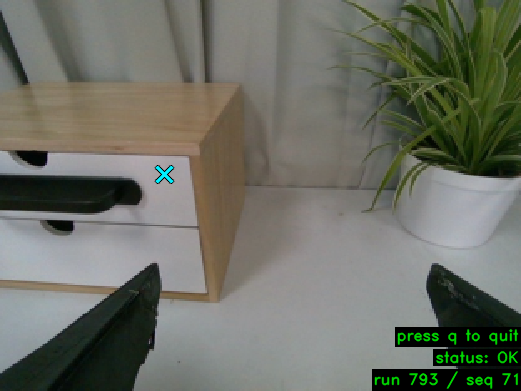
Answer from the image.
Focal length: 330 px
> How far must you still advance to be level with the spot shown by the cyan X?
19.7 cm
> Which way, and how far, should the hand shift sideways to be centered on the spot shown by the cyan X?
9.9 cm to the left
